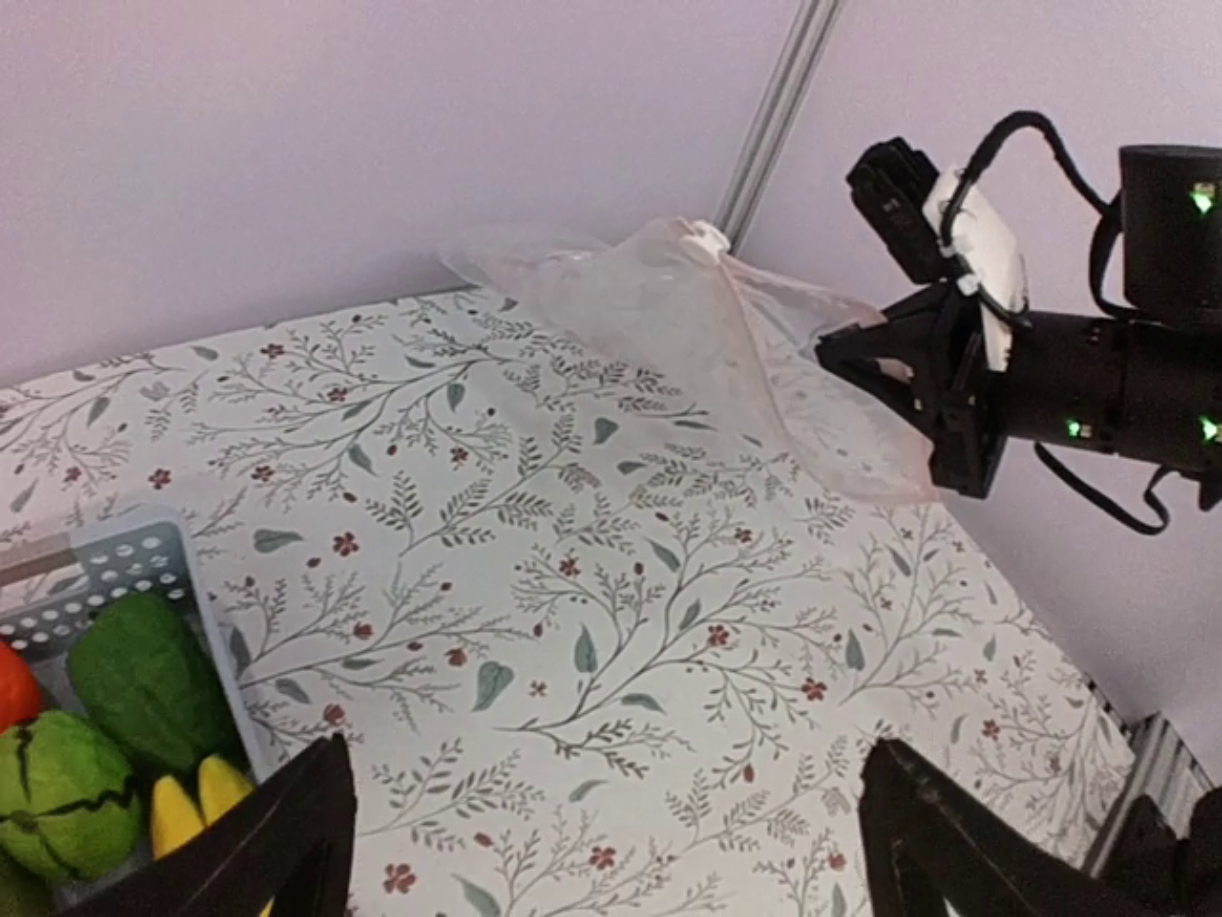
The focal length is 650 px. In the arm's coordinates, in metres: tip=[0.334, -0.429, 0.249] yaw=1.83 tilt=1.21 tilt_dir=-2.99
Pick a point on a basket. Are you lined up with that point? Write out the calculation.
Basket: at (69, 574)
Going straight down, the gripper lands at: (471, 886)
Error right in the picture ≈ -0.225 m
Error up in the picture ≈ 0.095 m
Picture right, in the arm's axes = (cos(yaw), sin(yaw)) = (cos(1.83), sin(1.83)) = (-0.256, 0.967)
Picture up, in the arm's axes = (-sin(yaw), cos(yaw)) = (-0.967, -0.256)
Move = error right × picture right + error up × picture up = -0.225 × (-0.256, 0.967) + 0.095 × (-0.967, -0.256) = (-0.034, -0.242) m
Target = tip + move = (0.334, -0.429) + (-0.034, -0.242) = (0.300, -0.671) m
Distance to move = √((-0.034)² + (-0.242)²) = 0.244 m
Lined up (within 0.02 m)? 0.244 ≥ 0.02, so no
